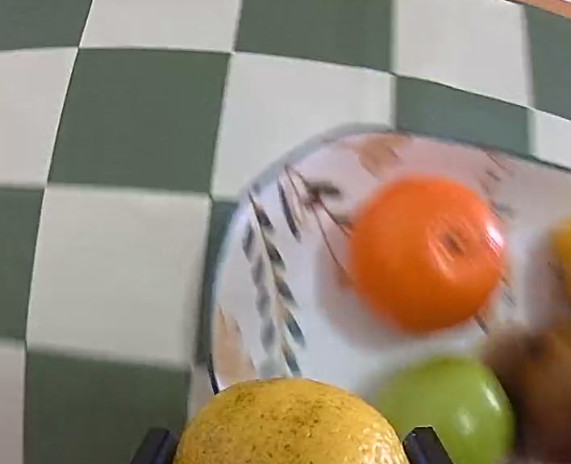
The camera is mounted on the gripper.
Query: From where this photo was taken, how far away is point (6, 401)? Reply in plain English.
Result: In camera coordinates, point (6, 401) has a depth of 19.3 cm.
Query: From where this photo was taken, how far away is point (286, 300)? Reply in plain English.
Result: In camera coordinates, point (286, 300) has a depth of 20.0 cm.
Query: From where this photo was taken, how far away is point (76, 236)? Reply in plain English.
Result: In camera coordinates, point (76, 236) has a depth of 20.9 cm.
